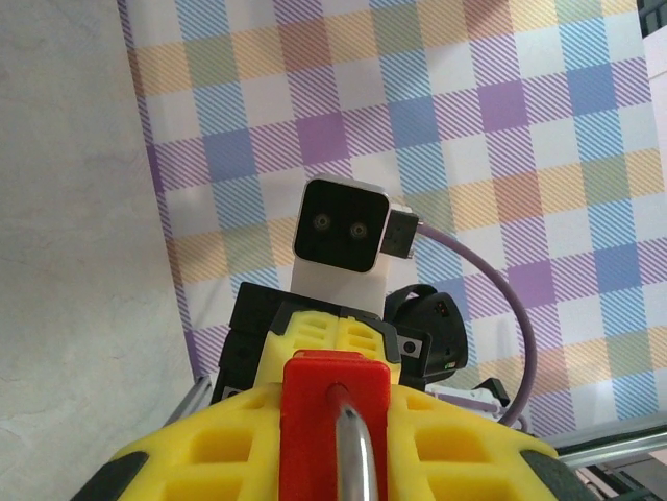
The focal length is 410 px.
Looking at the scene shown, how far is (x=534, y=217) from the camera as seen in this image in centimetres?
79.5

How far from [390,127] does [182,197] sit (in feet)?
1.344

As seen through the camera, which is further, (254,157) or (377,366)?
(254,157)

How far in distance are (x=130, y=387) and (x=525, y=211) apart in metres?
0.733

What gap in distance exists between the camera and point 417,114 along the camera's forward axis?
30.52 inches

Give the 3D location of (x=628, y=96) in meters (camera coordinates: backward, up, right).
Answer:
(-0.790, 0.303, 0.588)

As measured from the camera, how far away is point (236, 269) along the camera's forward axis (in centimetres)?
76.8

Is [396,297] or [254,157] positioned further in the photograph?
[254,157]

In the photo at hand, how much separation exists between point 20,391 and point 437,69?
2.575 feet

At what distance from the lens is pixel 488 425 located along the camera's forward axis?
0.071 meters

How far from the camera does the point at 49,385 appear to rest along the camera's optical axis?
13.04 inches

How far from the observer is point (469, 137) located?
0.782m

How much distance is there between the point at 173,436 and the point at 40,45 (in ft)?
1.619

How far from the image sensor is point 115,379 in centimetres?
43.5

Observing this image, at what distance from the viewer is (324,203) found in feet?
0.638

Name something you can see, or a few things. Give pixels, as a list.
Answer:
- silver shackle (354,450)

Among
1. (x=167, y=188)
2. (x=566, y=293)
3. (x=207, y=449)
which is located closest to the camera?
(x=207, y=449)

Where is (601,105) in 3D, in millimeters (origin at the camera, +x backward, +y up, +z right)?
(-789, 284, 535)
